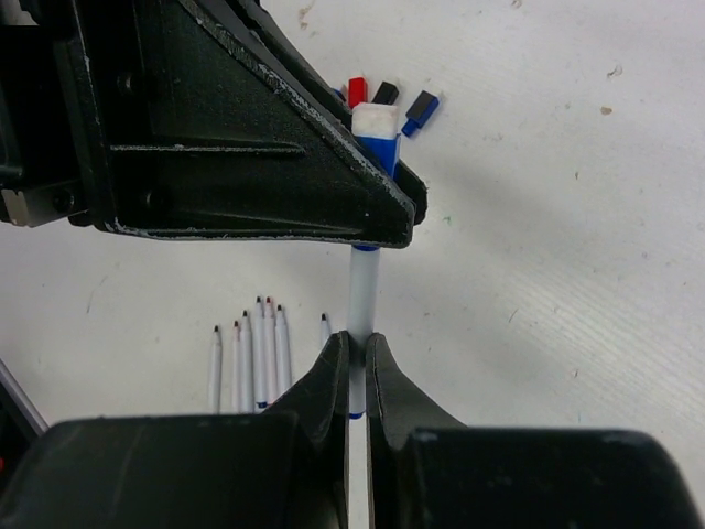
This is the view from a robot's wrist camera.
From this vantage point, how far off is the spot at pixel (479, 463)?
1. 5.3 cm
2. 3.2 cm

2

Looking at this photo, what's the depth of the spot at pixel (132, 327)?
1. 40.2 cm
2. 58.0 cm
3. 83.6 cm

1

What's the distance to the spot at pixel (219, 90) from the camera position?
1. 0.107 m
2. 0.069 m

1

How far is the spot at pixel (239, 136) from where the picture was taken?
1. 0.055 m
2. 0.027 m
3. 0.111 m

3

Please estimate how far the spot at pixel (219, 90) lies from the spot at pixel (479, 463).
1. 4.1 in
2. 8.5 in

1

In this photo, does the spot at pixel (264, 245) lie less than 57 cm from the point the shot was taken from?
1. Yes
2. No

1

